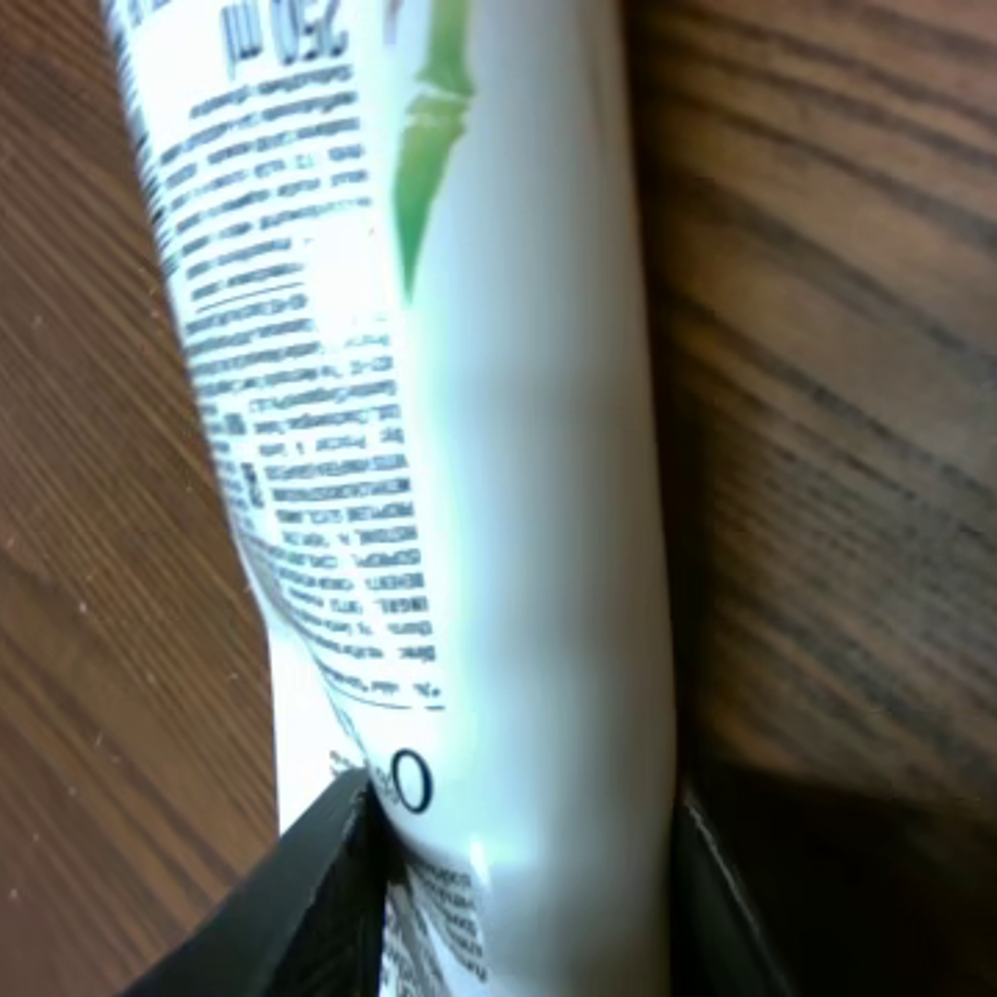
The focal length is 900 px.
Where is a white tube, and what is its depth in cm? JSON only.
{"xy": [386, 137], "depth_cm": 7.5}
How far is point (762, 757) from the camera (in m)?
0.10
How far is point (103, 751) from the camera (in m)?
0.18
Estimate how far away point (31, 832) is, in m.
0.20
